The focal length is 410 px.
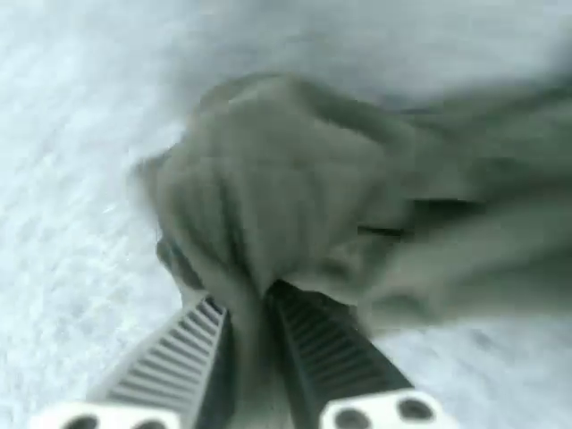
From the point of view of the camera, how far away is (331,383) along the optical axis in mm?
83

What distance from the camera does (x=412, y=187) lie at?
0.15 m

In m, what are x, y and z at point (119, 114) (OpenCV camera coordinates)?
(-0.067, -0.041, 0.174)

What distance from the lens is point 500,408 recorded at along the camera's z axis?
219 mm

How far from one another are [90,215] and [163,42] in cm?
8.8

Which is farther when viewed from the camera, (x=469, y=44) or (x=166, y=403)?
(x=469, y=44)

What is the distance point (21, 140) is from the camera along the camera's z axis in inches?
7.19

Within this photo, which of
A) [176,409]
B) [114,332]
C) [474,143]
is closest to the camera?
[176,409]

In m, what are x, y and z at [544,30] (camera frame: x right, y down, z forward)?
(0.099, -0.066, 0.149)

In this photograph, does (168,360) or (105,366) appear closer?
(168,360)

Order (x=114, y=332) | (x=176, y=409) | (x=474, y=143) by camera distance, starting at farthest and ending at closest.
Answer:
(x=114, y=332) → (x=474, y=143) → (x=176, y=409)

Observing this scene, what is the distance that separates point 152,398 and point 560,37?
0.18 m

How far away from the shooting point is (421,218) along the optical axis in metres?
0.15

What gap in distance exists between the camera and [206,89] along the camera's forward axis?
0.548ft

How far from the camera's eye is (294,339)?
98 millimetres

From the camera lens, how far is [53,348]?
22.6 cm

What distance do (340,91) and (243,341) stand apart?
104 millimetres

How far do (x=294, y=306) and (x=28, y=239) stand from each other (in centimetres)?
15.6

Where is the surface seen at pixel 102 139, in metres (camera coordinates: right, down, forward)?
(-0.076, -0.032, 0.179)

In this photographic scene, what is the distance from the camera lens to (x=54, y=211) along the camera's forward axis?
0.638ft

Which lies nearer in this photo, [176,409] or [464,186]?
[176,409]

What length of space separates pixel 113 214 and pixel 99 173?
2.0 cm

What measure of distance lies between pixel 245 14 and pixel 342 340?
0.406 feet
